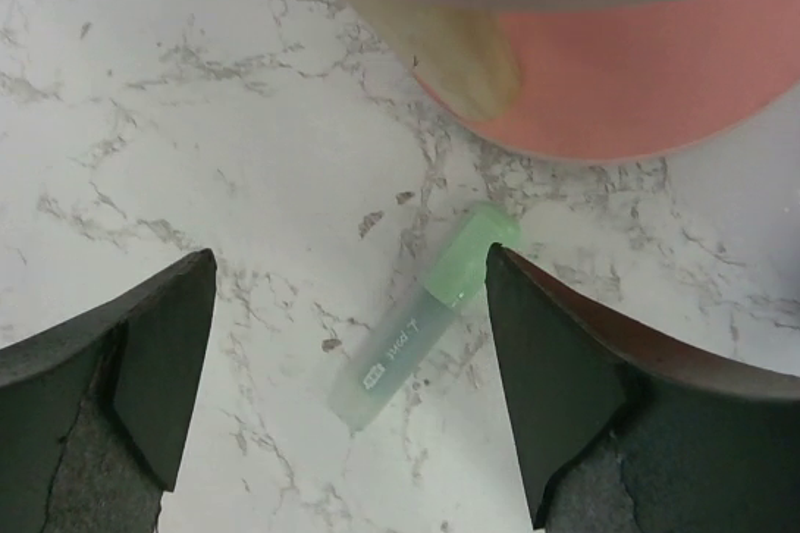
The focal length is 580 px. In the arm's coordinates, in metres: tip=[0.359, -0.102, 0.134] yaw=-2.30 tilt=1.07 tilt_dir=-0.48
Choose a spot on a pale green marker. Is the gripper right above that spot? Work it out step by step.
Pale green marker: pixel (416, 322)
Where the gripper would land: (449, 266)
Error right in the image ~ -0.017 m
Error up in the image ~ -0.023 m
Image right, in the arm's axes = (cos(yaw), sin(yaw)) = (cos(-2.30), sin(-2.30)) = (-0.666, -0.746)
Image up, in the arm's axes = (-sin(yaw), cos(yaw)) = (0.746, -0.666)
Move = error right * image right + error up * image up = -0.017 * (-0.666, -0.746) + (-0.023) * (0.746, -0.666) = (-0.006, 0.028) m
Target = tip + move = (0.359, -0.102) + (-0.006, 0.028) = (0.353, -0.074) m
Distance to move = sqrt((-0.006)**2 + 0.028**2) = 0.029 m
Lined up (within 0.02 m)? 0.029 >= 0.02, so no
